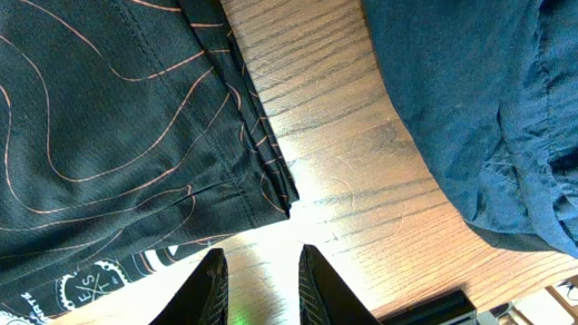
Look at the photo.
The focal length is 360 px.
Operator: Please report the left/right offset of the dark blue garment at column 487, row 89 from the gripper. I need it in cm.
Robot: About 9.8 cm right.
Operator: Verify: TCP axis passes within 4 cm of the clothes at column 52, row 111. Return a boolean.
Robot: false
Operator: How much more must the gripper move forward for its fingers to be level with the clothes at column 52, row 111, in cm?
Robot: 7.4 cm in the pointing direction.
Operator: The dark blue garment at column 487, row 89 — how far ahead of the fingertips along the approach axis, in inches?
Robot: Looks like 3.2 in.
